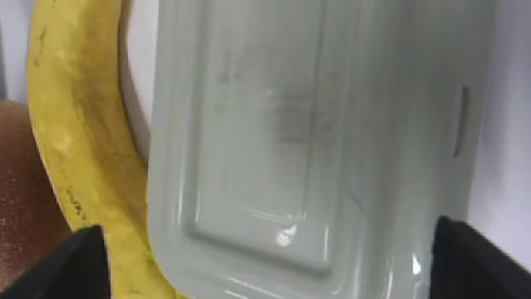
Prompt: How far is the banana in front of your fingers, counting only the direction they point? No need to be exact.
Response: 0.13 m

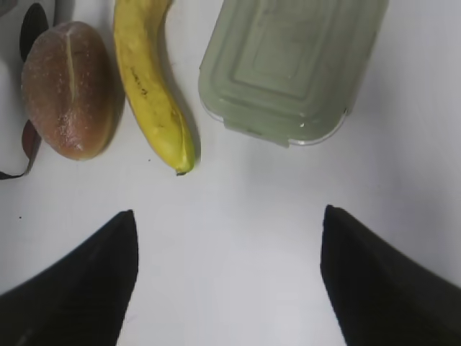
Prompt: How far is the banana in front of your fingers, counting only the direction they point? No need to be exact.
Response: 0.21 m

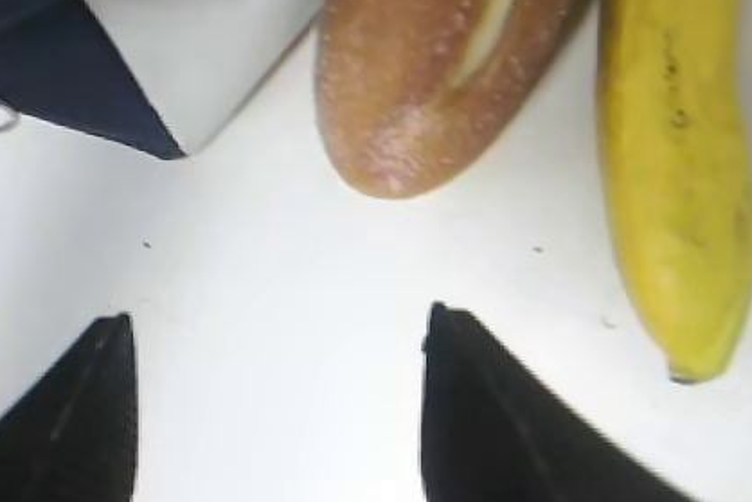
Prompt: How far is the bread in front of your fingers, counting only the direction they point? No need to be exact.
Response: 0.12 m

